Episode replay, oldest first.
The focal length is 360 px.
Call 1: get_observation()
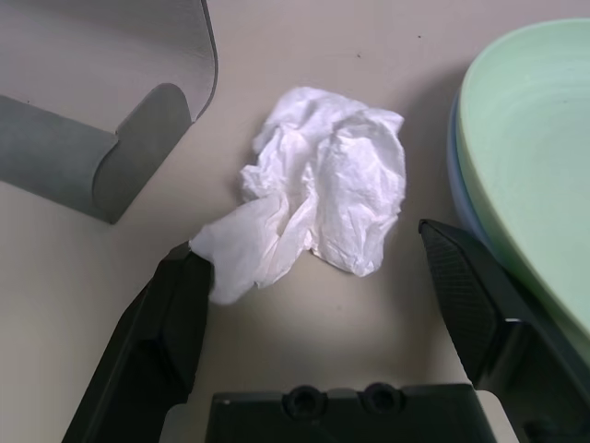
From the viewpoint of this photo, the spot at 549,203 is 138 millimeters away.
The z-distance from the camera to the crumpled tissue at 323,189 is 127 millimeters.
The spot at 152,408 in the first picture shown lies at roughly 78 millimeters from the camera.
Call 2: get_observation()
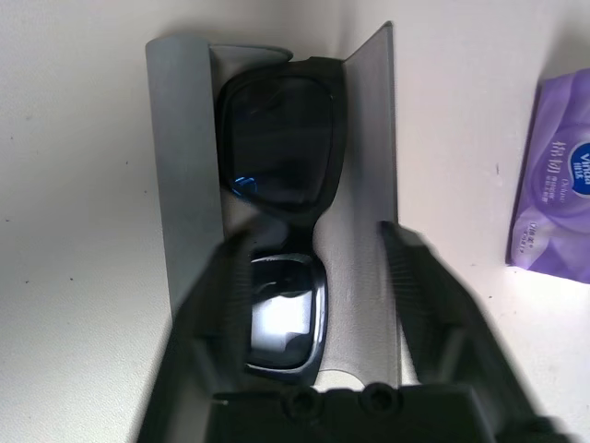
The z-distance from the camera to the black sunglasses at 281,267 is 145 millimeters.
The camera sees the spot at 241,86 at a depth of 129 millimeters.
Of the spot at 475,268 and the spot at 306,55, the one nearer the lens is the spot at 306,55.
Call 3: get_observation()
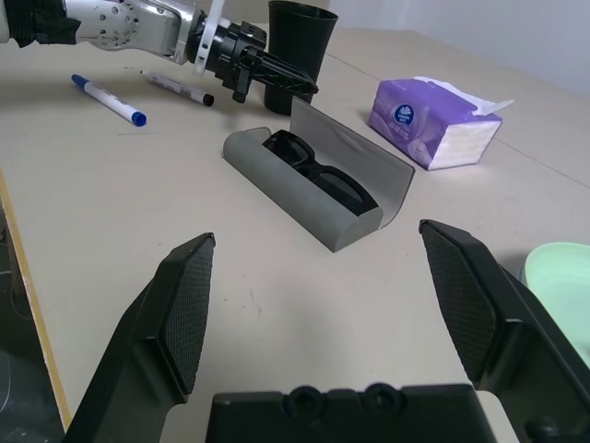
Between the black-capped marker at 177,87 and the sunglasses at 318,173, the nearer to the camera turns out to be the sunglasses.
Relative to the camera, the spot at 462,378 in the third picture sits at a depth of 216 millimeters.
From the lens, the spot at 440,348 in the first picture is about 110 millimeters away.
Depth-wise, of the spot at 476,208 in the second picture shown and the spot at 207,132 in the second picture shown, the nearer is the spot at 207,132 in the second picture shown.
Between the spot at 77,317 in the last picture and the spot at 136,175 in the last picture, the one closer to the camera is the spot at 77,317 in the last picture.
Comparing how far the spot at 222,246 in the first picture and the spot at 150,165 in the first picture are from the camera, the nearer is the spot at 222,246 in the first picture.
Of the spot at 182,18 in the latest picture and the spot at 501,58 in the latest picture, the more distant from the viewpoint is the spot at 501,58 in the latest picture.
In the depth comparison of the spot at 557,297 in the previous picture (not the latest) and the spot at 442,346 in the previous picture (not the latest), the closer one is the spot at 442,346 in the previous picture (not the latest).
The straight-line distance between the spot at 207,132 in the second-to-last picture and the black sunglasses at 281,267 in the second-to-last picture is 59 millimeters.
